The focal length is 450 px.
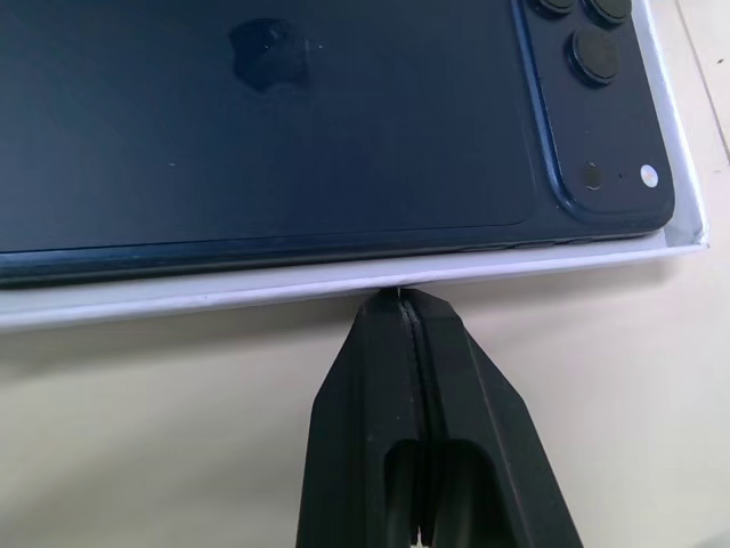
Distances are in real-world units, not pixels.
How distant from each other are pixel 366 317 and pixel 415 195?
29 mm

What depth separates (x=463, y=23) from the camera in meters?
0.105

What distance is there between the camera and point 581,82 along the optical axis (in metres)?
0.114

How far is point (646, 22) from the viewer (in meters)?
0.139

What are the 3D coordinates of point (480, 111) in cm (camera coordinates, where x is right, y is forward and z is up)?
(2.8, 10.2, 3.7)

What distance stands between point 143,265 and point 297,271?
0.086 feet

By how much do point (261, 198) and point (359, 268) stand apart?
23mm

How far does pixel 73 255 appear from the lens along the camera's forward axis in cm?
7.0

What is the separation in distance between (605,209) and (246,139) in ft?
0.281

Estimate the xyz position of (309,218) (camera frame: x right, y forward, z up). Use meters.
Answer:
(-0.009, 0.083, 0.010)

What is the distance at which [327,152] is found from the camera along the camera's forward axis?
0.087 meters

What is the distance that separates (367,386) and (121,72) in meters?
0.069

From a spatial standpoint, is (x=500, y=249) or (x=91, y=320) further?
(x=500, y=249)

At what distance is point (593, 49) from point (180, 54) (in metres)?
0.101

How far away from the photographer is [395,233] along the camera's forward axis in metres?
0.088

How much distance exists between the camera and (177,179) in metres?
0.077

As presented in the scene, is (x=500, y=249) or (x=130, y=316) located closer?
(x=130, y=316)

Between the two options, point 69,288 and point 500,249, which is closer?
point 69,288

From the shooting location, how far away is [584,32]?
11.5cm

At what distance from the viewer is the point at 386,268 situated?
90 mm

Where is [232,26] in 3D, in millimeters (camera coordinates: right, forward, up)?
(-24, 86, 48)
